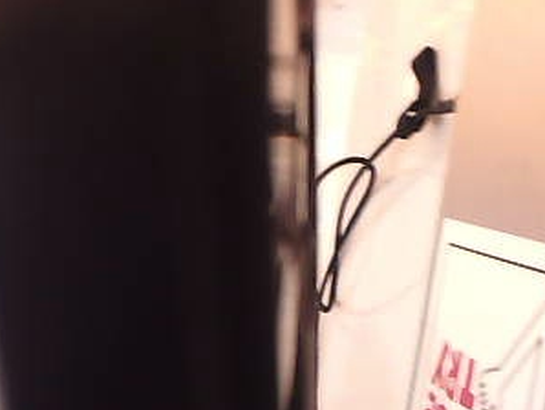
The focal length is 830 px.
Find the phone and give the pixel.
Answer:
[127, 275]

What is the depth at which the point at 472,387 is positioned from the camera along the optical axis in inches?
10.28

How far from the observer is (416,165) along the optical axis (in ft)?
1.321

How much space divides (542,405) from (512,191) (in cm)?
6.9

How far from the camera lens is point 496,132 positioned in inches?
10.76

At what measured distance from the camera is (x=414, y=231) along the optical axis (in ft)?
1.285

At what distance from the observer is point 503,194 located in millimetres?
260

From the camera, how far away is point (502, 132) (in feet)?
0.882

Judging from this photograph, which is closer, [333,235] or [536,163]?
[536,163]

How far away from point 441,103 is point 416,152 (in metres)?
0.045

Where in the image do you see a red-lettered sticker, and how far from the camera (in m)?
(481,387), 0.254 m

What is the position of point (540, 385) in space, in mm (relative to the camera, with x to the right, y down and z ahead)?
(74, 49, 222)

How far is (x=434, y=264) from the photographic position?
12.09 inches

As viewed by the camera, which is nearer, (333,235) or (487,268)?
(487,268)

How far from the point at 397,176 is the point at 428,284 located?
0.417 ft

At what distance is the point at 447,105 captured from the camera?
0.356 meters

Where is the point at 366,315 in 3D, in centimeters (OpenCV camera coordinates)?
(5.1, 6.0, 44.2)

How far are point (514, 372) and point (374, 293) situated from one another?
7.82 inches
